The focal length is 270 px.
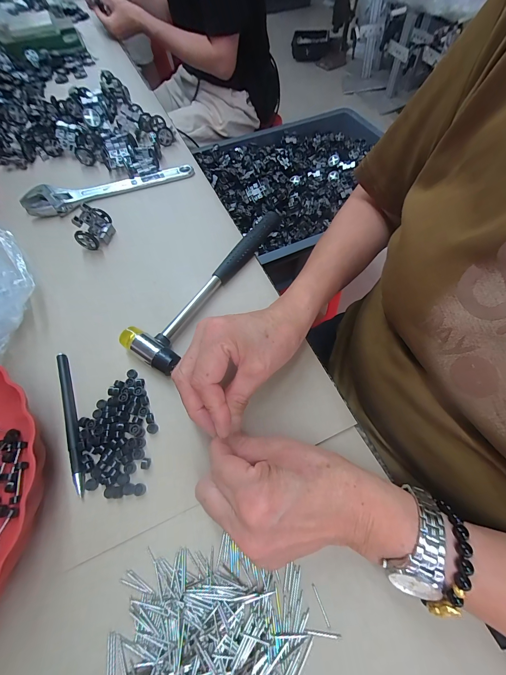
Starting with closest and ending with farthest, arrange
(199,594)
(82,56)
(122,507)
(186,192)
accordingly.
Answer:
(199,594) < (122,507) < (186,192) < (82,56)

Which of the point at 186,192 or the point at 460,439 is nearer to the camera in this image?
the point at 460,439

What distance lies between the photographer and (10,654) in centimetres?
17.9

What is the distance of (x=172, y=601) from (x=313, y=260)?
1.016ft

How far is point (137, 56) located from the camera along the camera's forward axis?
1176mm

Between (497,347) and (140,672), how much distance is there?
298mm

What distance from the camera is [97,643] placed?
0.603 feet

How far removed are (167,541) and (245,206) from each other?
560 mm

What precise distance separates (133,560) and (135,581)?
0.48 inches

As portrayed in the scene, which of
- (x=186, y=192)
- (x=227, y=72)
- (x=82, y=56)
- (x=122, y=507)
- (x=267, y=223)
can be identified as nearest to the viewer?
(x=122, y=507)

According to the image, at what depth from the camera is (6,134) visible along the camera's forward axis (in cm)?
47.0

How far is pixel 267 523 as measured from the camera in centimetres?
15.6

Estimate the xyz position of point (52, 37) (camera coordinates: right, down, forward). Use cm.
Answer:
(-44.8, -66.8, 60.6)

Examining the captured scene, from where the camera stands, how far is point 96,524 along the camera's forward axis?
0.695 ft

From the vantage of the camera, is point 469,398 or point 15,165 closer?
point 469,398

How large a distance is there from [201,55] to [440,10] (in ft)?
6.43

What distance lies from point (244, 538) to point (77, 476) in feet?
0.50

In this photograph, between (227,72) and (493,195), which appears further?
(227,72)

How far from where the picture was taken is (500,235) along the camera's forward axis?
0.15 metres

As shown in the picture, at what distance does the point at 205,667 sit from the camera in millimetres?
172

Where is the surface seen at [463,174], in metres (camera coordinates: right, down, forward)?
(0.138, -0.107, 0.178)

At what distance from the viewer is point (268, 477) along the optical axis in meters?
0.17

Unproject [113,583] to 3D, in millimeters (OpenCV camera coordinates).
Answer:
(-101, 179, 197)
